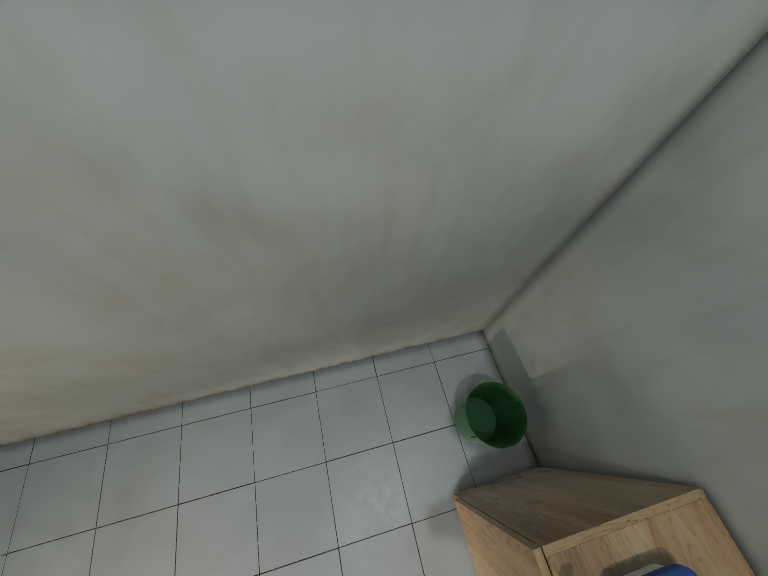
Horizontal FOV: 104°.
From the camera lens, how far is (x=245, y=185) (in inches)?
17.93

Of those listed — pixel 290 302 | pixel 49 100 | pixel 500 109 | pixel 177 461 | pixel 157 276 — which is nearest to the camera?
pixel 49 100

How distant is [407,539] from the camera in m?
1.193

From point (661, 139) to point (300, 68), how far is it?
70.7 centimetres

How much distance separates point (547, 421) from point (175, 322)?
4.353 ft

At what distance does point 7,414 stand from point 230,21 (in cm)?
147.1

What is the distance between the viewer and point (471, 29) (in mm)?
348

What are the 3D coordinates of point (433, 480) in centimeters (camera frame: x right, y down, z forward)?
(21.2, 82.5, 128.9)

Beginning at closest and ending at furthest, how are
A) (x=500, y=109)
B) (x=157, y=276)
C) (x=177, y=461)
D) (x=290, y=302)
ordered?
(x=500, y=109) → (x=157, y=276) → (x=290, y=302) → (x=177, y=461)

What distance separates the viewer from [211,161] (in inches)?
16.09

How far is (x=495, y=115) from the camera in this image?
45.8cm

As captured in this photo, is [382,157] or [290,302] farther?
[290,302]

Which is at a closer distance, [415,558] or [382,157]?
[382,157]

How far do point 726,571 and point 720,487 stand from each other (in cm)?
15.4

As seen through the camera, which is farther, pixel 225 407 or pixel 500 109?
pixel 225 407

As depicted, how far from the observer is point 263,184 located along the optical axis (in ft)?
1.515

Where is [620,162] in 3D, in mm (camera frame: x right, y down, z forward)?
(501, -266, 637)

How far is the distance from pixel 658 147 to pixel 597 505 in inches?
32.69

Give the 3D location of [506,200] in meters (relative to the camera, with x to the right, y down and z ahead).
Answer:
(0.266, -0.190, 0.654)

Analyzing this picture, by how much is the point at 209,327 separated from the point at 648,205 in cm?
110.8

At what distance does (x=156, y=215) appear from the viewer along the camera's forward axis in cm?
46.2

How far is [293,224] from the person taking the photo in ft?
1.818

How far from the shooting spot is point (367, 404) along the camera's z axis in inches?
55.90
